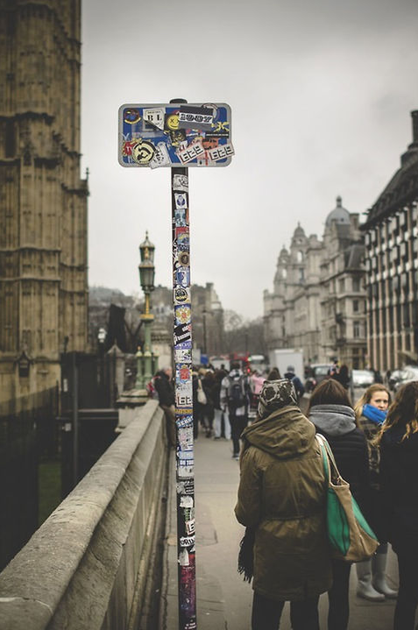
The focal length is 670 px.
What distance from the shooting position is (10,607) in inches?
85.5

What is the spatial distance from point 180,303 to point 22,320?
33.0m

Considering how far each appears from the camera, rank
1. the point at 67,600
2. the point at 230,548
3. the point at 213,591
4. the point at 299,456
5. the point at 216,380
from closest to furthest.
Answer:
1. the point at 67,600
2. the point at 299,456
3. the point at 213,591
4. the point at 230,548
5. the point at 216,380

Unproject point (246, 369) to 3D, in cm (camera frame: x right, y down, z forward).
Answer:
(115, 166, 2056)

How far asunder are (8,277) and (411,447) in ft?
113

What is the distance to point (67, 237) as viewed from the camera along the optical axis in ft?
136

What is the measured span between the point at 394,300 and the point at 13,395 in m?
40.7

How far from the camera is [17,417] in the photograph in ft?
27.1

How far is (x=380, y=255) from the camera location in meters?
69.1

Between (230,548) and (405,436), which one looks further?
(230,548)

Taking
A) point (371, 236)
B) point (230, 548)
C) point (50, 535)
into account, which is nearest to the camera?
point (50, 535)

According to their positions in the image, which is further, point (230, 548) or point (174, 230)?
point (230, 548)

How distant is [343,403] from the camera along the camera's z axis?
4895mm

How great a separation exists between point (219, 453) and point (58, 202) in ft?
83.1

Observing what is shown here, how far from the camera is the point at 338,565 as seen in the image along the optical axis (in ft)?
14.3

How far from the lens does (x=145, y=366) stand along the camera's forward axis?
19755 millimetres

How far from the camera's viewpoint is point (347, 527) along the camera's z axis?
3.70 metres

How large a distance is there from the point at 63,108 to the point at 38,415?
33.8 meters

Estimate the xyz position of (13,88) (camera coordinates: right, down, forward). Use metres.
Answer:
(-10.56, -12.27, 36.46)

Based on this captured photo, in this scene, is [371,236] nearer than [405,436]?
No

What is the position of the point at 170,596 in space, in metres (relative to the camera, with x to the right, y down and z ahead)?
(-0.32, 2.33, 5.60)

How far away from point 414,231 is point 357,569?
56.1 metres

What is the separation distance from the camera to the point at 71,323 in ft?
136
